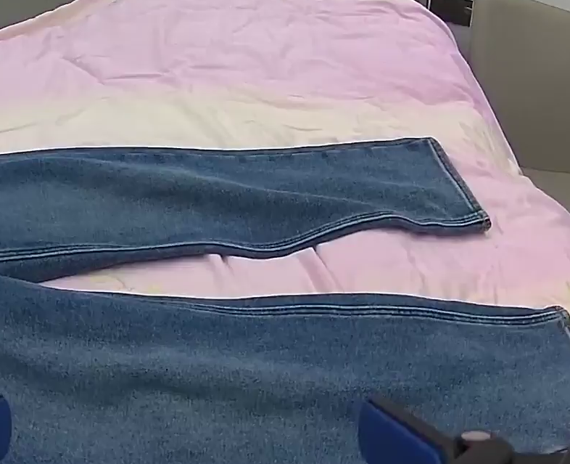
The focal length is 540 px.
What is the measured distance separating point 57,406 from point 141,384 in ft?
0.214

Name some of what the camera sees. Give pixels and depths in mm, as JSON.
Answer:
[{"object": "pink bed", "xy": [195, 87], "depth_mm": 890}]

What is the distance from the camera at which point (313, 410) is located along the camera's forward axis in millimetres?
389

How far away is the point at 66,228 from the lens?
0.537 metres

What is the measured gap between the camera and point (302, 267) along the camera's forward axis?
544 mm

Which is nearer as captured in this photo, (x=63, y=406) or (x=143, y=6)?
(x=63, y=406)

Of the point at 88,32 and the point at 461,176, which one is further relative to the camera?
the point at 88,32

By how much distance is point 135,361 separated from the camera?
389 millimetres

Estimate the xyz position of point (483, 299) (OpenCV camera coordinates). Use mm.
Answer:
(208, 66, 535)

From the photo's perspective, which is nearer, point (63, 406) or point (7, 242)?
point (63, 406)

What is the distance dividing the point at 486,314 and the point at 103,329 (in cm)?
35.4

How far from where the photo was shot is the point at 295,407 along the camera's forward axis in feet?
1.274

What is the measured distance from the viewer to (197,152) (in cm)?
70.1

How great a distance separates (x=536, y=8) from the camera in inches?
46.84

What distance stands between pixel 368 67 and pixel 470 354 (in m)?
0.682

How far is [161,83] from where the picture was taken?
2.942 feet

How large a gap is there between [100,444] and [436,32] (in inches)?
42.98

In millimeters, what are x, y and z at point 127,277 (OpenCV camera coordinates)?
(-148, 43, 496)
